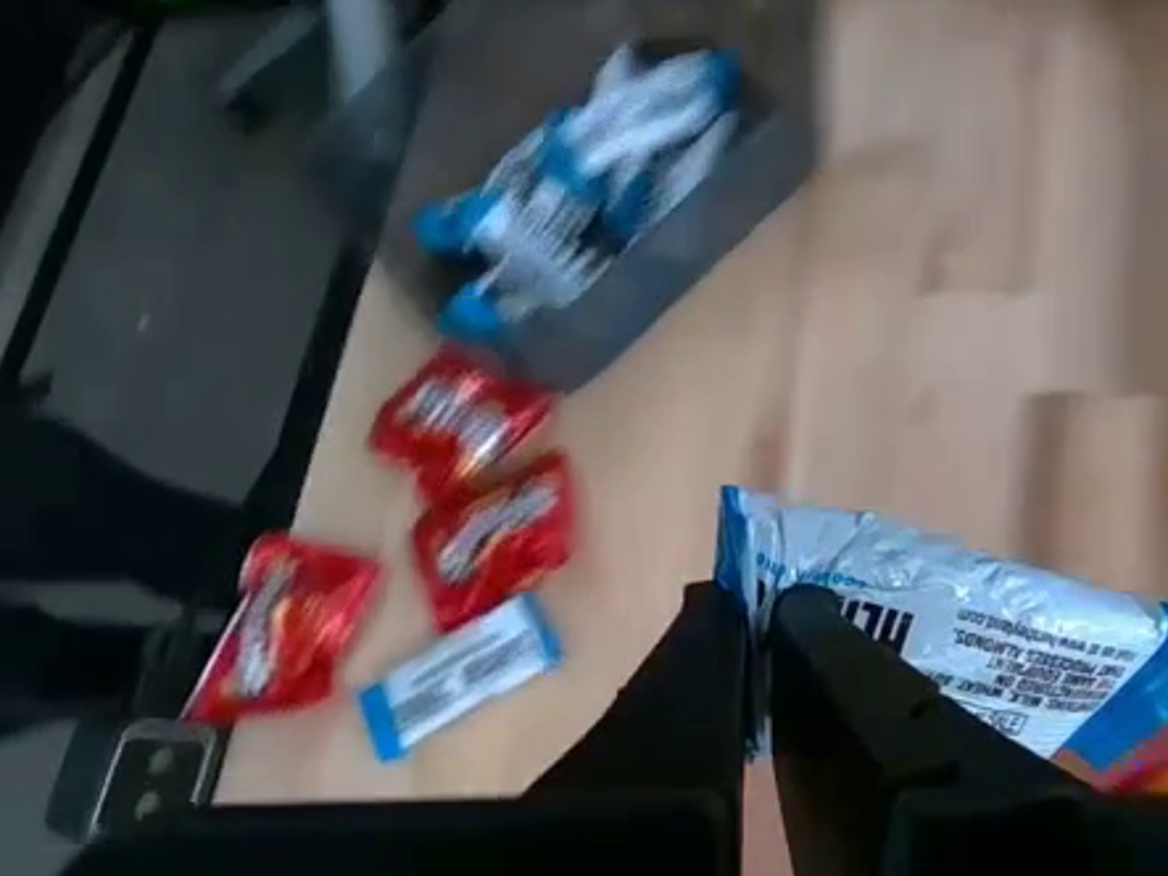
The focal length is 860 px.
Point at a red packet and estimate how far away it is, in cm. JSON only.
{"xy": [309, 581], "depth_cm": 37.0}
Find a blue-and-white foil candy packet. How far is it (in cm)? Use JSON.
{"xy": [1077, 660], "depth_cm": 11.7}
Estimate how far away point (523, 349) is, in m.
0.335
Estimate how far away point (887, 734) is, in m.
0.067
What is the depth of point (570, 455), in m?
0.371
